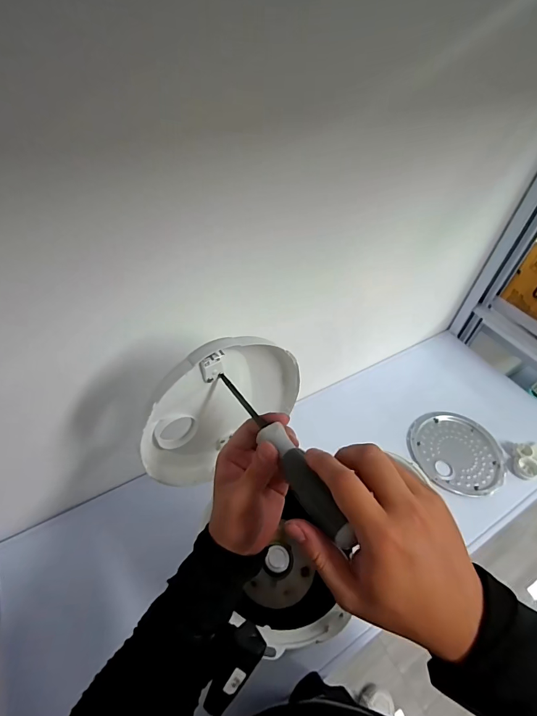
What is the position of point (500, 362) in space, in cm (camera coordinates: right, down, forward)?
(134.2, 2.3, 206.7)

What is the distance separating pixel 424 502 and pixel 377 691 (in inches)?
57.18

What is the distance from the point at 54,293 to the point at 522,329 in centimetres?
105.7

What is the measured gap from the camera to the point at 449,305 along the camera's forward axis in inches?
36.28

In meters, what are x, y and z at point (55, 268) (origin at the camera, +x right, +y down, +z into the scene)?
(-0.341, -0.144, 0.572)

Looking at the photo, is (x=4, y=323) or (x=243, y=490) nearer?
(x=243, y=490)

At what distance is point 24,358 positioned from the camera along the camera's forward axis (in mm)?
548

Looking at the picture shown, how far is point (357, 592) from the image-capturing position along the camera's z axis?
0.775 ft

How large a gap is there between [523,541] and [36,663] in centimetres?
201.6

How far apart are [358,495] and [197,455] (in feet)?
0.844

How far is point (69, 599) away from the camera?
54.3 centimetres

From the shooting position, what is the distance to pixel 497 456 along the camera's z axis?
2.447ft

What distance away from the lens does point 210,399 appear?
1.326 ft

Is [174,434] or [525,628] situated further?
[174,434]

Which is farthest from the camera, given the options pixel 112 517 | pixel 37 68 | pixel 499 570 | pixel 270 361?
pixel 499 570

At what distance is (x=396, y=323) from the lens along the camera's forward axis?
864 mm

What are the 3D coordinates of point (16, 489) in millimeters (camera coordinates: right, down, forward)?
(-389, 203, 551)

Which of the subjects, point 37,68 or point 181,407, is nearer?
point 181,407

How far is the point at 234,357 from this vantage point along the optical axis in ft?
1.296

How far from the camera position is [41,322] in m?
0.558

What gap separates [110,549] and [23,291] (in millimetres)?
435

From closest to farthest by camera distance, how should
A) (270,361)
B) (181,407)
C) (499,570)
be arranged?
1. (181,407)
2. (270,361)
3. (499,570)

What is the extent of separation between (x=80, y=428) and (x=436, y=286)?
79.1 centimetres
